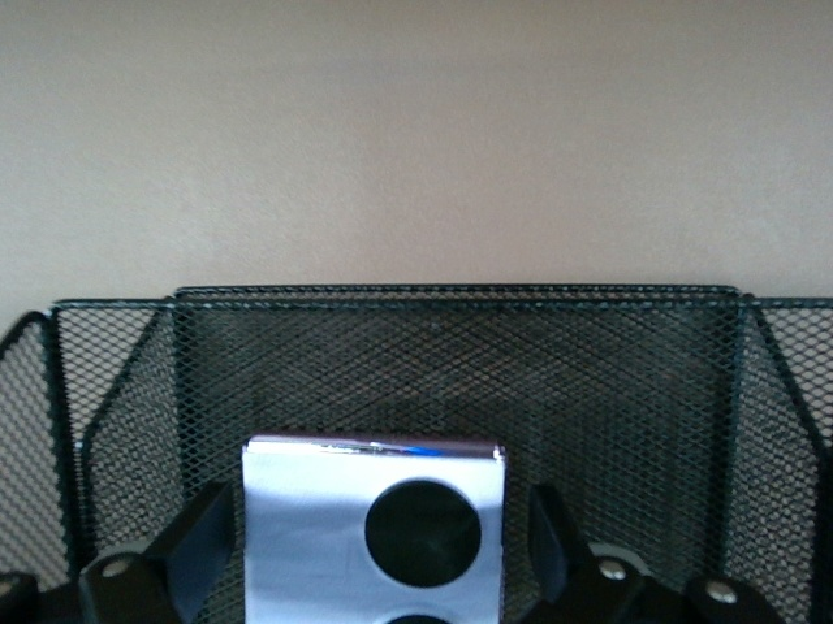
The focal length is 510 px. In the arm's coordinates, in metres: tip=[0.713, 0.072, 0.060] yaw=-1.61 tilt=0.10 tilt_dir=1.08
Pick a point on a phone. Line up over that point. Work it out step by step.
Phone: pixel (314, 521)
Where the gripper would land: (386, 497)
Gap right in the image ≈ -0.016 m
Gap up in the image ≈ 0.002 m
Image right, in the arm's axes = (cos(yaw), sin(yaw)) = (cos(-1.61), sin(-1.61)) = (-0.039, -0.999)
Image up, in the arm's axes = (-sin(yaw), cos(yaw)) = (0.999, -0.039)
Move = gap right · image right + gap up · image up = -0.016 · (-0.039, -0.999) + 0.002 · (0.999, -0.039) = (0.003, 0.016) m
Goal = tip + move = (0.713, 0.072) + (0.003, 0.016) = (0.716, 0.088) m
Length of the move = √(0.003² + 0.016²) = 0.016 m
Lined up before moving (within 0.02 m)? 0.016 < 0.02, so yes
